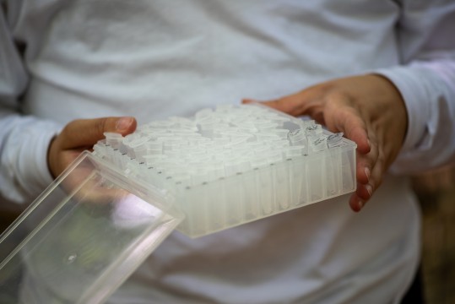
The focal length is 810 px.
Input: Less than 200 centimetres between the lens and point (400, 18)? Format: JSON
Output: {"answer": true}
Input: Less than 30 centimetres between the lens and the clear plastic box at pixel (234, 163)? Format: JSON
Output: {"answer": false}
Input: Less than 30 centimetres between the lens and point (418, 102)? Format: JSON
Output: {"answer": false}
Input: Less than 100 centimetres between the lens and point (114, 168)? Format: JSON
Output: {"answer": true}
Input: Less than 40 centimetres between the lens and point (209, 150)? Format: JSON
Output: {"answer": false}
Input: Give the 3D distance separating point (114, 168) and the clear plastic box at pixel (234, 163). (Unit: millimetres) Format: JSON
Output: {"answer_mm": 98}
